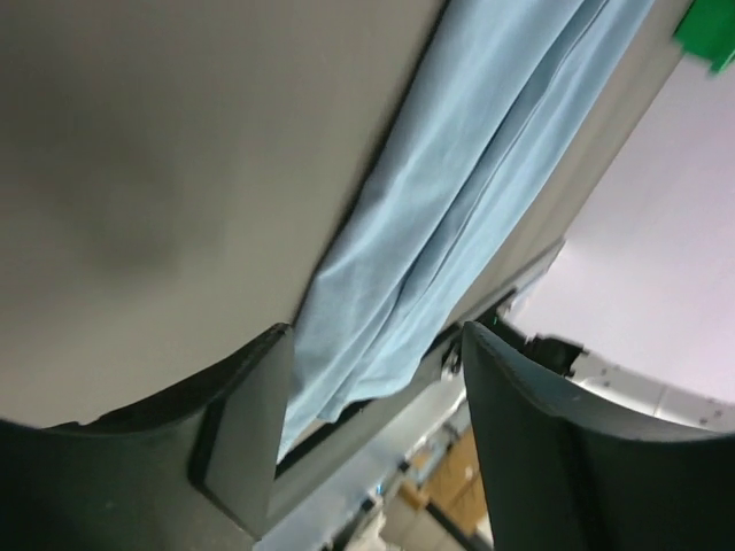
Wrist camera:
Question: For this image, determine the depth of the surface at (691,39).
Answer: 18.4 in

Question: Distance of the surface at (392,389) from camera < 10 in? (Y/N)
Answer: N

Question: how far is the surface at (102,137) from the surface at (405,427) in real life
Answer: 27.9 in

